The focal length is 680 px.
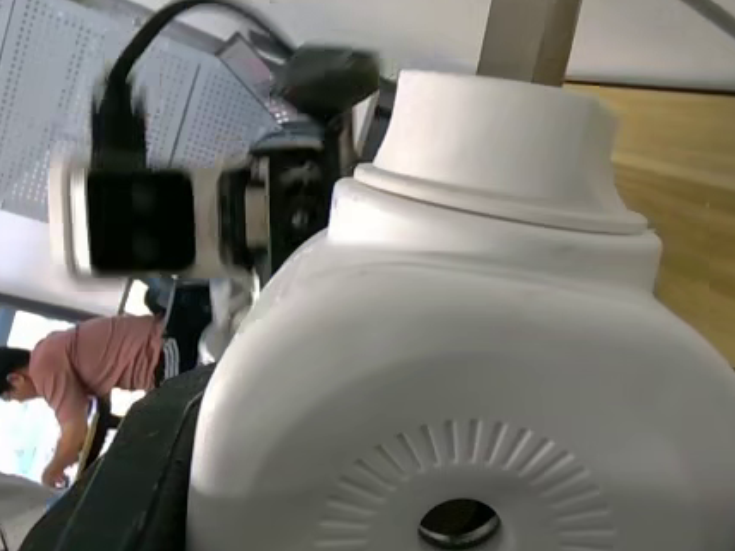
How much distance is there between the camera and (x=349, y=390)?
62 millimetres

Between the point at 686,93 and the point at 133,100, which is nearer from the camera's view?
the point at 133,100

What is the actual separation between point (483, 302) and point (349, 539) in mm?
28

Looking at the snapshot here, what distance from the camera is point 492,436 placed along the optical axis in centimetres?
6.5

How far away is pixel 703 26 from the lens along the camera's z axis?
34.6 centimetres

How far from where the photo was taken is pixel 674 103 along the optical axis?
1.438ft

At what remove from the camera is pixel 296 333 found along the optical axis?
0.064m

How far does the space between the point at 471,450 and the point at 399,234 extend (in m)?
0.023

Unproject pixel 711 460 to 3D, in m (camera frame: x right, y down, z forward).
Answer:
(0.034, 0.018, 0.064)

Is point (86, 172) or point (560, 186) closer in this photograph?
point (560, 186)

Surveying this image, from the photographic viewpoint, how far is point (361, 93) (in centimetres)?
22.9

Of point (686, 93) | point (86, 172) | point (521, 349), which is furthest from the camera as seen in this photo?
point (686, 93)

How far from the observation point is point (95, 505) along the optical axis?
62mm

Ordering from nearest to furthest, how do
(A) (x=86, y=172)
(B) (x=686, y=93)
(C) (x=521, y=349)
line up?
(C) (x=521, y=349), (A) (x=86, y=172), (B) (x=686, y=93)

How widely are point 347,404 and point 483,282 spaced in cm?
1.7

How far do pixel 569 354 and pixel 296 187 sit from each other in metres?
0.180

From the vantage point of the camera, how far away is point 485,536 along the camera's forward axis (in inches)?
2.80

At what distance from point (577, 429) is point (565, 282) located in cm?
1.5

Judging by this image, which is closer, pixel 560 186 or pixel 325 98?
pixel 560 186

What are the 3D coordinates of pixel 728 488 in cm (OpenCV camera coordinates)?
(3.6, 2.1, 6.4)

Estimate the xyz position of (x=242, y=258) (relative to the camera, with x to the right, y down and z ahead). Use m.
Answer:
(-0.043, -0.006, 0.233)

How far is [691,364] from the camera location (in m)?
0.064
